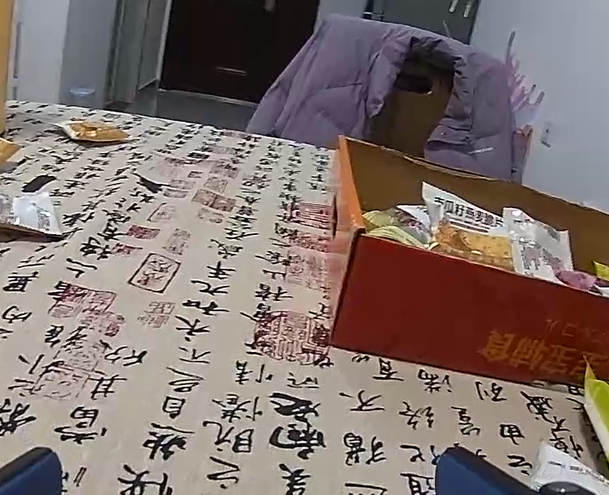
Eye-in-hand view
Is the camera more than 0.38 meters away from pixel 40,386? Nope
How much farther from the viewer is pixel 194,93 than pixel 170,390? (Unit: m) Close to 4.40 meters.
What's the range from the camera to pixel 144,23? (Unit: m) Pixel 144,23 sits about 3.90 meters away.
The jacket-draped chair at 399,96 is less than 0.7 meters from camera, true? Nope
